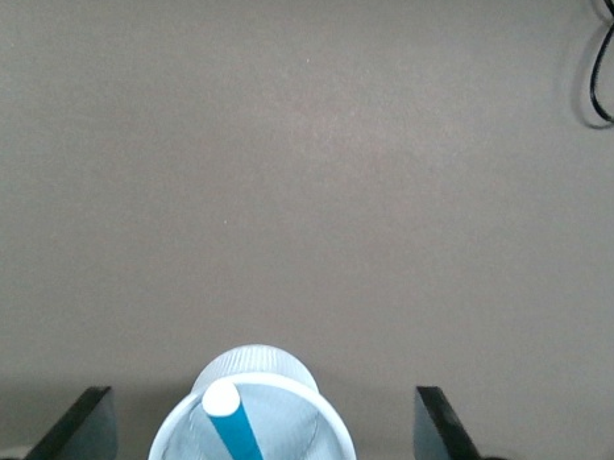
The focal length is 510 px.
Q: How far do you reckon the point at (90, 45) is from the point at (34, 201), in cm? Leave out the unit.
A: 10.2
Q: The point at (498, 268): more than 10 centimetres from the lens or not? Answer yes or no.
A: Yes.
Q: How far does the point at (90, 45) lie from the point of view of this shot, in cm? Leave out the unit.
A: 30.8
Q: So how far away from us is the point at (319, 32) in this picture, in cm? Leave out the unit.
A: 32.6
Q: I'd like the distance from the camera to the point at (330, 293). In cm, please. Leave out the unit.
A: 32.0
